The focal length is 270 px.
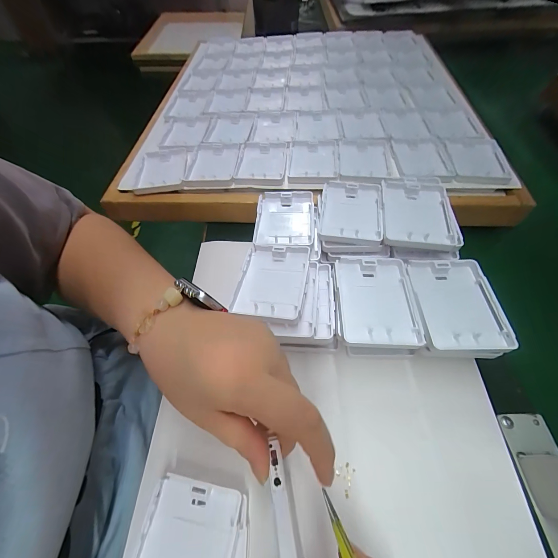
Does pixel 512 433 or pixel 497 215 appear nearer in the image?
pixel 512 433

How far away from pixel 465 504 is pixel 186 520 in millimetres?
218

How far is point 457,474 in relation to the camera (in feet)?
0.75

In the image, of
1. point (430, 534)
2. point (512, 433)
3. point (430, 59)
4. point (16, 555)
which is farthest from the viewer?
point (430, 59)

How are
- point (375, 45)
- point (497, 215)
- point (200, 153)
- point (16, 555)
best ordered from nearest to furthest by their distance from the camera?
point (16, 555) < point (497, 215) < point (200, 153) < point (375, 45)

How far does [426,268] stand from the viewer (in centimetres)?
26.4

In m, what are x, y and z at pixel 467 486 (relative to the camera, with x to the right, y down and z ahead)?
(0.155, 0.171, 0.222)

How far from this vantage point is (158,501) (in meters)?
0.20

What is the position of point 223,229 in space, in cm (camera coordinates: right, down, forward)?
(-8.1, -7.2, 39.4)

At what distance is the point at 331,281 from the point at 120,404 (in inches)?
10.08

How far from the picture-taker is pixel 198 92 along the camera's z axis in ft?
1.69

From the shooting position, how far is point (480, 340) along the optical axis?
8.65 inches

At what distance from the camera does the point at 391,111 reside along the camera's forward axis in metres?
0.44

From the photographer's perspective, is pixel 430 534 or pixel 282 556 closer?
pixel 282 556

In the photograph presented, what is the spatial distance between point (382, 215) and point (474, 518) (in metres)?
0.27

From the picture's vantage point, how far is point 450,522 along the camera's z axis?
21.1 cm

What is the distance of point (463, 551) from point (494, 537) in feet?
0.08

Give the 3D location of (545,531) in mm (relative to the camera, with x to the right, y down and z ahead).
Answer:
(196, 186, 199)

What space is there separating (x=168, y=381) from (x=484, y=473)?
26.4 centimetres

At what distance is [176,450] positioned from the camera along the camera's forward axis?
0.762 ft

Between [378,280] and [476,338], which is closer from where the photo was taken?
[476,338]

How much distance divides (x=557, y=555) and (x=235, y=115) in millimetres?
607

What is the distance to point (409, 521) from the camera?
21.4 centimetres
